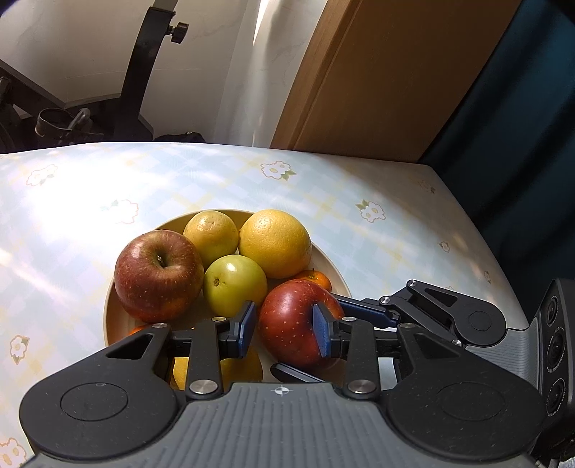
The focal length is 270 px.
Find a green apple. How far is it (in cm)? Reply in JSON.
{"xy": [234, 280], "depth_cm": 17.5}
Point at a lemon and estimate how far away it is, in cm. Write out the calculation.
Pixel: (274, 239)
Edge pixels: (247, 219), (305, 266)
Size in pixels = sqrt((305 - 247)^2 + (266 - 219)^2) = 75 px
True size: about 5.9 cm
Distance from the camera = focal length * true size / size in pixels = 270 * 5.9 / 75 = 21.2 cm
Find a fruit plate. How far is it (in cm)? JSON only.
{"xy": [118, 324], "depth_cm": 15.5}
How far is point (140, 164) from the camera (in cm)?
27.3
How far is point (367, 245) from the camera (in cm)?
30.6
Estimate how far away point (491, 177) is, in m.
0.436
